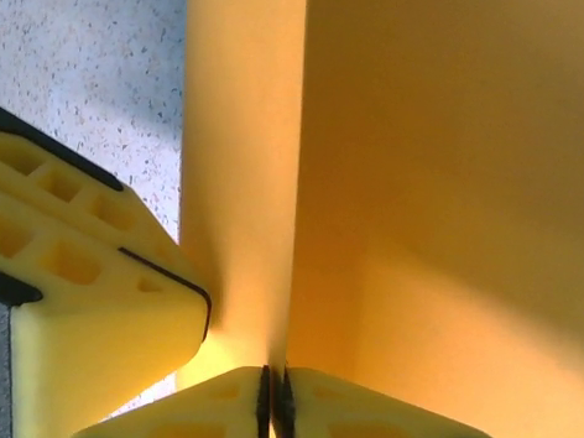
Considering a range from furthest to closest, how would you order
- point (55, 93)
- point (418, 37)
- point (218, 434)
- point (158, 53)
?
point (55, 93) → point (158, 53) → point (418, 37) → point (218, 434)

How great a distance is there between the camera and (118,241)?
0.320 feet

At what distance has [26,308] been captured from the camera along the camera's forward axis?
70 millimetres

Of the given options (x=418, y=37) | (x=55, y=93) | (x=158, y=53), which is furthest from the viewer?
(x=55, y=93)

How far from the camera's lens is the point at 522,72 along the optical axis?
0.330 feet

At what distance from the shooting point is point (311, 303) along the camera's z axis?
5.43 inches

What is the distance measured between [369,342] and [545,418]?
43 millimetres

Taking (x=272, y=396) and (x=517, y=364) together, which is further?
(x=517, y=364)

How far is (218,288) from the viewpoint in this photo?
11.1 centimetres

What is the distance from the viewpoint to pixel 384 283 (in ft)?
0.418

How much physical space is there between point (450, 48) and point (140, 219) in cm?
7.9

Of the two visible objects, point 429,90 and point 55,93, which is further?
point 55,93

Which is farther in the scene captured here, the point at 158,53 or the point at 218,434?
the point at 158,53

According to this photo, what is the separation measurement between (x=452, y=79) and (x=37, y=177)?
9.2 cm

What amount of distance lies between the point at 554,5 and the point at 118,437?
0.353 ft

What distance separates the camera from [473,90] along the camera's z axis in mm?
107

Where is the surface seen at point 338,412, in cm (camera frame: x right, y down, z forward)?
(0.7, 2.9, 7.2)

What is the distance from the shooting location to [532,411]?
0.361 ft

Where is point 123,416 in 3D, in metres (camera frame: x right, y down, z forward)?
(-0.025, 0.029, 0.070)

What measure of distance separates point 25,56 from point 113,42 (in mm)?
95

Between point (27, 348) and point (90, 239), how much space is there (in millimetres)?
25

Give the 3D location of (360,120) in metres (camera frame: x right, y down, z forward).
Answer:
(0.017, -0.025, 0.123)

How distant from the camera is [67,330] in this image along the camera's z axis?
0.075 metres
